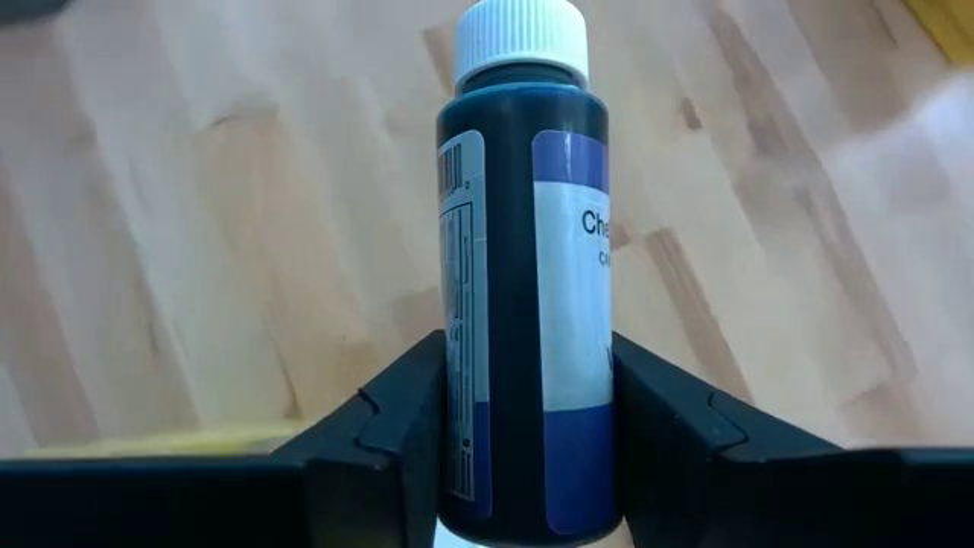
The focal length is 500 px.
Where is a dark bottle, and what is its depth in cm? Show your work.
Pixel: (522, 130)
Edge pixels: (443, 273), (609, 272)
Size in pixels = sqrt((609 - 443)^2 + (273 - 272)^2) = 166 px
True size: about 2.8 cm
Depth = focal length * true size / size in pixels = 500 * 2.8 / 166 = 8.4 cm
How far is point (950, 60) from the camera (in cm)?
30.6
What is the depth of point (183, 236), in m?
0.253
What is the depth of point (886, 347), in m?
0.278
